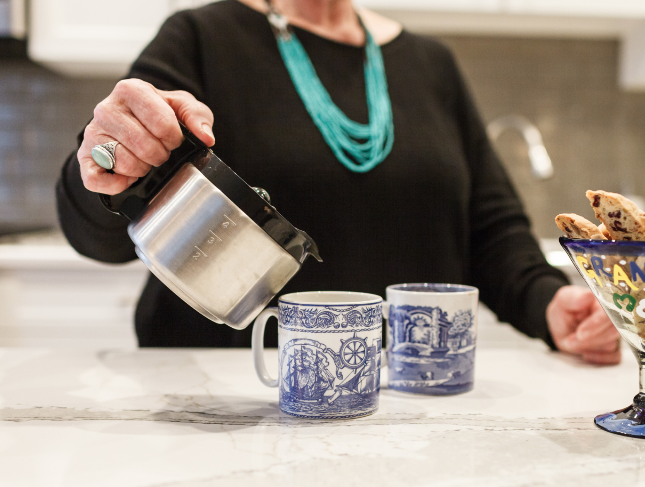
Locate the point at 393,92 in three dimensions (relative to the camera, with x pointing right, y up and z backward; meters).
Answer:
(0.13, 0.27, -1.18)

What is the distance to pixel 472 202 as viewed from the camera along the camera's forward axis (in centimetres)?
120

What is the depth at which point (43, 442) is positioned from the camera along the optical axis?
526 millimetres

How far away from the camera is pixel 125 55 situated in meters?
1.95

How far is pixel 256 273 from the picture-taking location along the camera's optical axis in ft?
1.81

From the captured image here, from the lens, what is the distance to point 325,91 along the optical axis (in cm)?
111

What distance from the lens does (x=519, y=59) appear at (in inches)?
92.1

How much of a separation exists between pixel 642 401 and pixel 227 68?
78cm

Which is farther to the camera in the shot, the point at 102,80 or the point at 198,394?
the point at 102,80

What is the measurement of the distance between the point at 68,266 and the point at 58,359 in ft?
3.18

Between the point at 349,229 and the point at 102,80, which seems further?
the point at 102,80

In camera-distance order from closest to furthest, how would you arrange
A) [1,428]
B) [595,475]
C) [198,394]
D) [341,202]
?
[595,475] < [1,428] < [198,394] < [341,202]

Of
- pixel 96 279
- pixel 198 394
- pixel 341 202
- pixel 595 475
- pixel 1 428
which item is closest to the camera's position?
pixel 595 475

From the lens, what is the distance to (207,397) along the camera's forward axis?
2.19 ft

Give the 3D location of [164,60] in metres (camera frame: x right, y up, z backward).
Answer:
(-0.24, 0.27, -0.97)

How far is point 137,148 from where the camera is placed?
0.57 meters

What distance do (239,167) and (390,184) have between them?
0.26 m

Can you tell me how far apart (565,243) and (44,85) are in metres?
2.12

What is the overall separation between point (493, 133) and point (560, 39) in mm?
430

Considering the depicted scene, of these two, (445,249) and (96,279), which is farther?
(96,279)

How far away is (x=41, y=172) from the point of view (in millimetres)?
2251

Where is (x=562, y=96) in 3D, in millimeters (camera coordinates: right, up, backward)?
(870, 533, -2349)

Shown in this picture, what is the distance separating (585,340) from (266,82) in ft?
2.07
